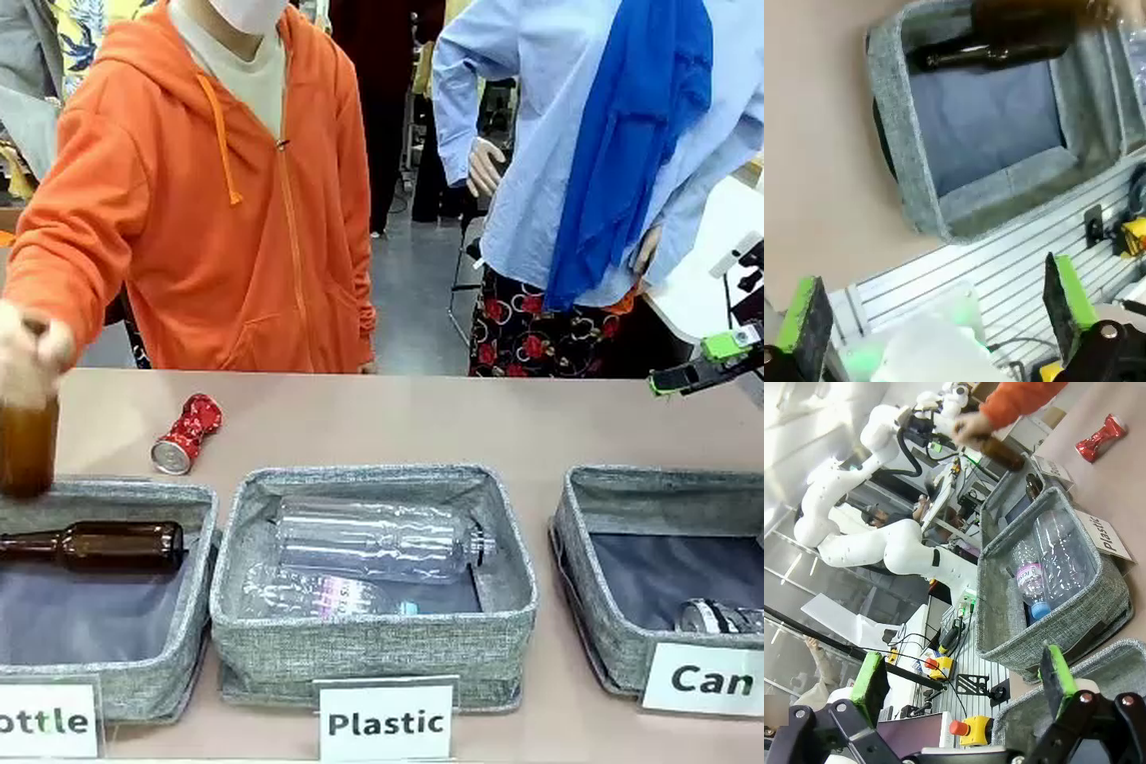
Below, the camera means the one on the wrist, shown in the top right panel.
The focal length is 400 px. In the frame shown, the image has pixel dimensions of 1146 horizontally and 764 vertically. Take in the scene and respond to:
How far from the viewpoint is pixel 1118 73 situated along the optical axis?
465 millimetres

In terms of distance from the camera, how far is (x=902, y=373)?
529mm

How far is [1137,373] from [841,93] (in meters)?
0.342

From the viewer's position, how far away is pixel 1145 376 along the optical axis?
0.311 ft

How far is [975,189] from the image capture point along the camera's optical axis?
455mm

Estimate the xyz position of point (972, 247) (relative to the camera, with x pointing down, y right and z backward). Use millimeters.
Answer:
(89, 29, -631)

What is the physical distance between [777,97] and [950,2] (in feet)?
0.585

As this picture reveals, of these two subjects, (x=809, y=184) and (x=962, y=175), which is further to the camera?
(x=962, y=175)

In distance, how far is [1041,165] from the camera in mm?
502

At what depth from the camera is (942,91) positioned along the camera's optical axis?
0.415 metres

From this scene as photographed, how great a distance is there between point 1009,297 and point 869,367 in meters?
0.277

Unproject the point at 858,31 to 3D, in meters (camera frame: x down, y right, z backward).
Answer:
(-0.157, -0.093, -0.360)

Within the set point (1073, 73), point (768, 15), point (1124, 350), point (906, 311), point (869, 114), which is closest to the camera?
point (1124, 350)

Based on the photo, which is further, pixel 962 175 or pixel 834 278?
pixel 962 175

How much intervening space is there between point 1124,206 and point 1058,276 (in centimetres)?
82.8

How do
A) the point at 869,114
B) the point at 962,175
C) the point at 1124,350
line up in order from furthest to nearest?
the point at 962,175, the point at 869,114, the point at 1124,350

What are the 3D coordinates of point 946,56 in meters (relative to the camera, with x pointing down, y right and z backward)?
(-0.130, -0.007, -0.370)

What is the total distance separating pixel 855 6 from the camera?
354 millimetres

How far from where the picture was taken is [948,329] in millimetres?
577

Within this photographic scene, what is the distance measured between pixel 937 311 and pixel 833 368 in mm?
184

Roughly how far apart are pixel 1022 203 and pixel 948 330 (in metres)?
0.248

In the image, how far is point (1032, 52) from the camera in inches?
16.48
